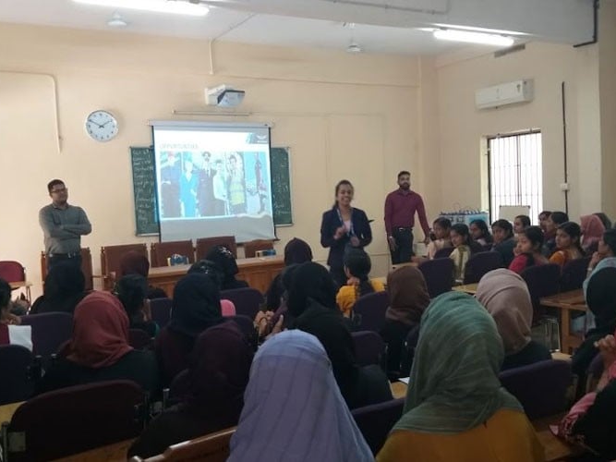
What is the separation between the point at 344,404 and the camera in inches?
61.9

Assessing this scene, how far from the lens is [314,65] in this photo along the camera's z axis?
29.4 ft

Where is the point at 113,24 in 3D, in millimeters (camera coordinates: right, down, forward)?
(-2178, -2307, 6959)

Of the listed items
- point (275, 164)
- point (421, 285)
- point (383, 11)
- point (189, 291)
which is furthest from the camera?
point (275, 164)

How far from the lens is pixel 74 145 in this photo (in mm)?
7415

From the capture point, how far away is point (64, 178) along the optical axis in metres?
7.36

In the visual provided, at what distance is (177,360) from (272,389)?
129cm

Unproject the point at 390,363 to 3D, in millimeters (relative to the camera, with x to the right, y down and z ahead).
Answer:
(469, 756, 3564)

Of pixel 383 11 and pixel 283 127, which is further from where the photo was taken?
pixel 283 127

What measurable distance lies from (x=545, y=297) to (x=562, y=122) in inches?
165

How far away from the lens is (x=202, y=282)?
2.67m

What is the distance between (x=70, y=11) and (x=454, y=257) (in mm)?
4807

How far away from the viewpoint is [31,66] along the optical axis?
712cm

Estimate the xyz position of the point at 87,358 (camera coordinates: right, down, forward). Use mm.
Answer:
(-921, 530, 2598)

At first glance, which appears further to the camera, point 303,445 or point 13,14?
point 13,14

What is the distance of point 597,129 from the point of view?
734 centimetres

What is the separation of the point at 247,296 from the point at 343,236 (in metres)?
1.63

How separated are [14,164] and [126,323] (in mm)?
5063

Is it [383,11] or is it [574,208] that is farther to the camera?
[574,208]

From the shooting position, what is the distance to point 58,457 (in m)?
2.12

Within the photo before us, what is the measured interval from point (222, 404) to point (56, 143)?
6.19 metres

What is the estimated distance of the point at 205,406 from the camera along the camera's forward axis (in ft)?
6.37

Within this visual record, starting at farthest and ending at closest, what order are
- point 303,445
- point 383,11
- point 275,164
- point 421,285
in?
point 275,164, point 383,11, point 421,285, point 303,445
